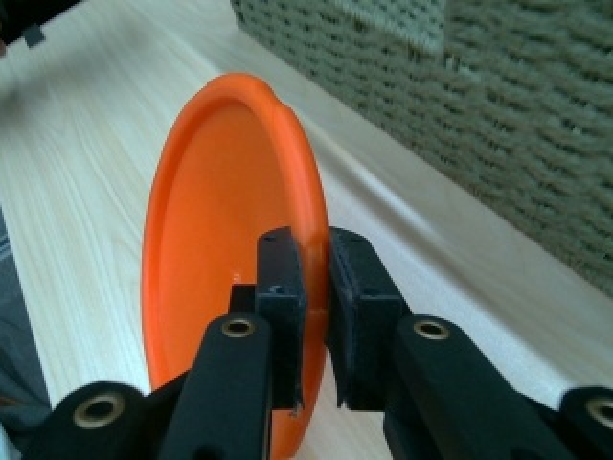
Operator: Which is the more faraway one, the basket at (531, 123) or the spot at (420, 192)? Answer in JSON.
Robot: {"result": "spot at (420, 192)"}
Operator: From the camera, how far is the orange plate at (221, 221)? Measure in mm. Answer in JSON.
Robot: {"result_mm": 202}
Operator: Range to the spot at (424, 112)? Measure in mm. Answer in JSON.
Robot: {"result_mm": 221}
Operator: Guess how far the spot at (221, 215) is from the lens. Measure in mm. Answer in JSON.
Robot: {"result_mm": 202}
